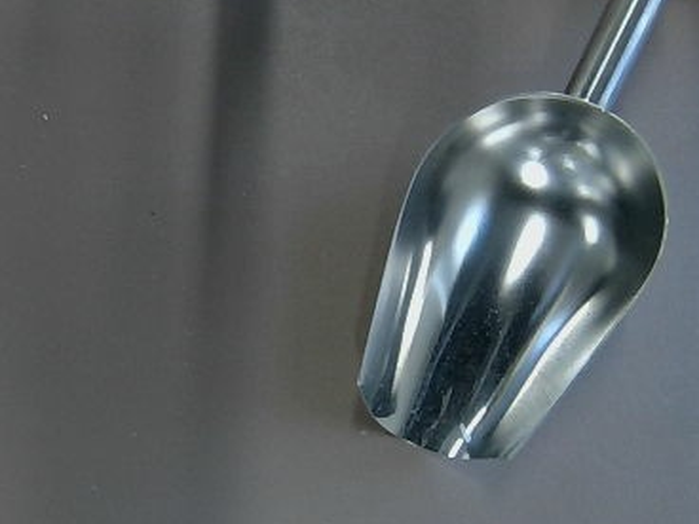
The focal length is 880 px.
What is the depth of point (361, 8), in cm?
38.7
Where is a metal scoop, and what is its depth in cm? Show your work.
Location: (525, 247)
Endpoints: (483, 108), (660, 245)
Size in pixels = sqrt((660 - 483)^2 + (245 - 108)^2) = 224 px
Physical size: about 8.5 cm
Distance from the camera = focal length * physical size / size in pixels = 880 * 8.5 / 224 = 33.4 cm
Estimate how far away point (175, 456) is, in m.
0.381
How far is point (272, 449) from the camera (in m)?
0.378
